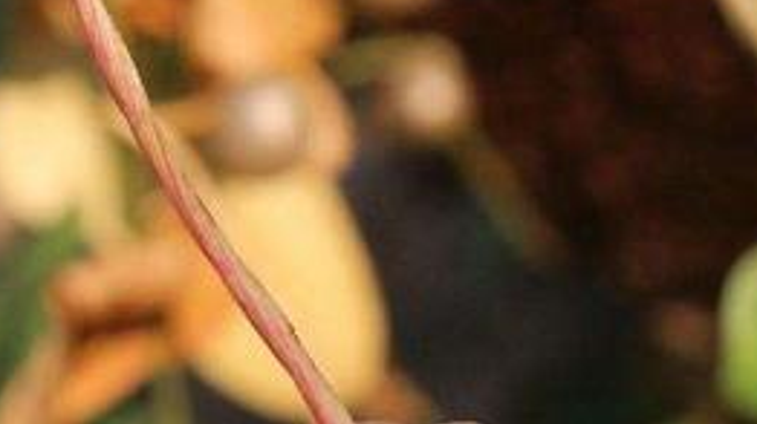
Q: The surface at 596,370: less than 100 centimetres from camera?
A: Yes
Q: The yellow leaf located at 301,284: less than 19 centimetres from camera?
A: No
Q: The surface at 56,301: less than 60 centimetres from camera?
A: Yes
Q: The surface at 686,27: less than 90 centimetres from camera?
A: Yes
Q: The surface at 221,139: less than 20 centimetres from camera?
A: No
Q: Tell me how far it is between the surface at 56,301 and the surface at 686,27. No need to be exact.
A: About 7 centimetres
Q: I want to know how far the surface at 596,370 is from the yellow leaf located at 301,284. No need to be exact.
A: About 9 centimetres
